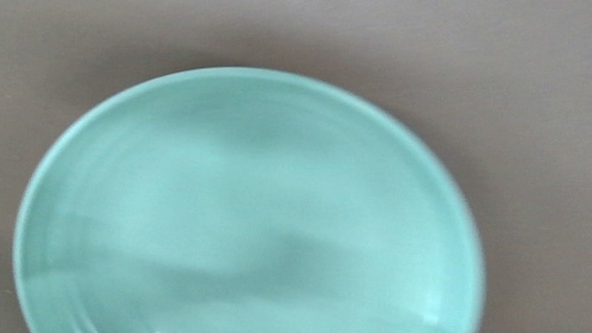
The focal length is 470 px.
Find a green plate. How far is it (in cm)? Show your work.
Location: (243, 201)
Endpoints: (16, 226), (481, 253)
Size in the image = √((481 - 16)² + (253 - 226)²) = 466 px
Real size ≈ 19.0 cm
Depth = focal length × real size / size in the image = 470 × 19.0 / 466 = 19.2 cm
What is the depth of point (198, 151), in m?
0.200
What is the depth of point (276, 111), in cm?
18.6
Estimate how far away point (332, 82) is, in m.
0.190
